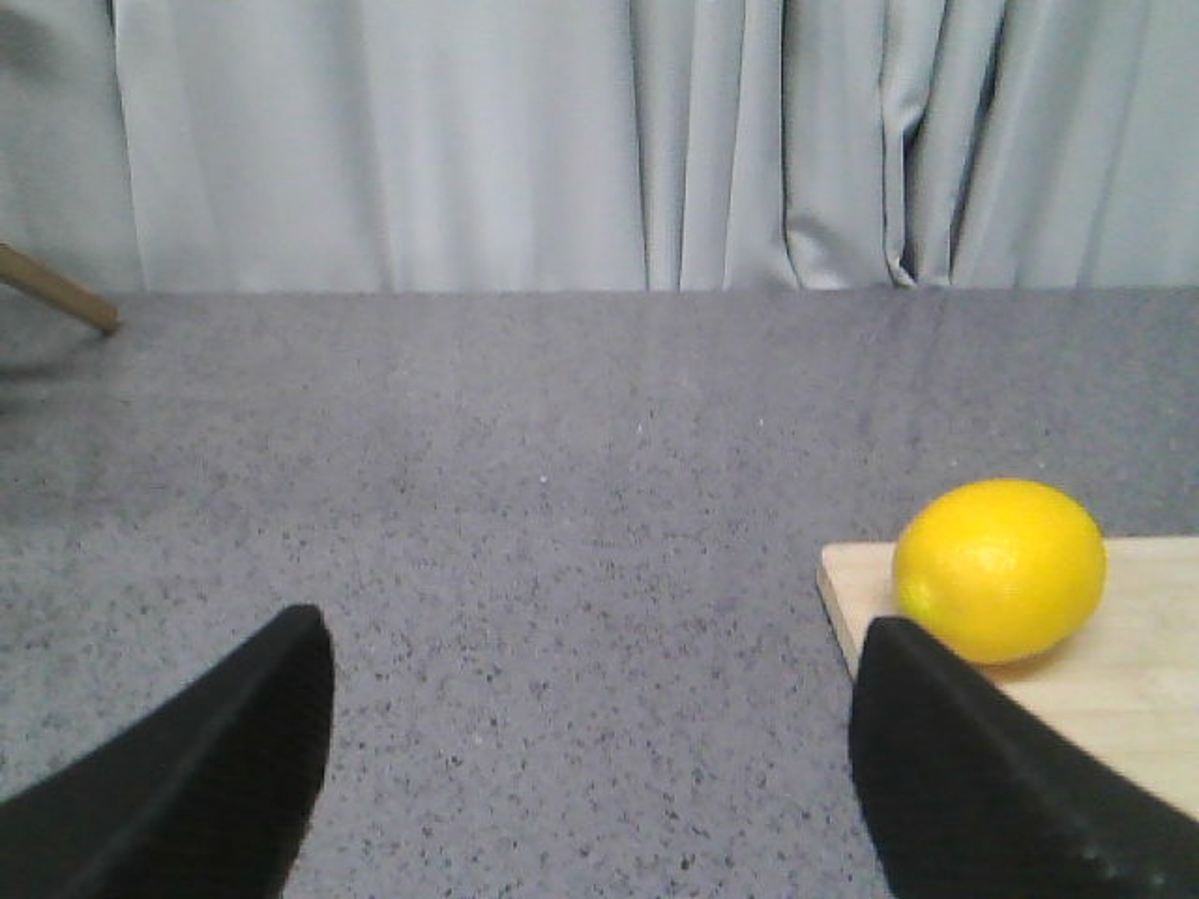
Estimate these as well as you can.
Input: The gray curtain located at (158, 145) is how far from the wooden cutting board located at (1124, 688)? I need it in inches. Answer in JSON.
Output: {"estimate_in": 25.2}
